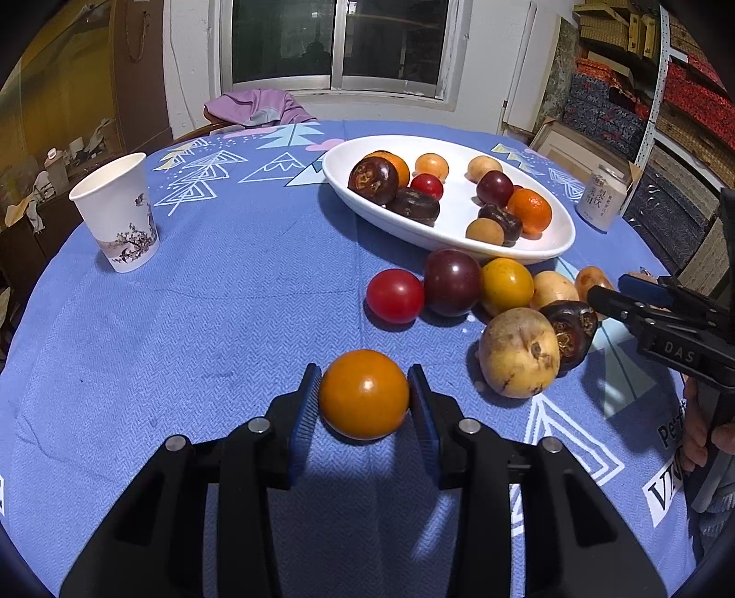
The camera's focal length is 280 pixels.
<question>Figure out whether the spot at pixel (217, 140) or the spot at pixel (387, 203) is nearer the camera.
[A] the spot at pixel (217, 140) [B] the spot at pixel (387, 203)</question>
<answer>B</answer>
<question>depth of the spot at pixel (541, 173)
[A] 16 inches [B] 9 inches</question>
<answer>A</answer>
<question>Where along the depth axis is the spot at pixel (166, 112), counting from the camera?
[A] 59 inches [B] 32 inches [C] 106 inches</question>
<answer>B</answer>
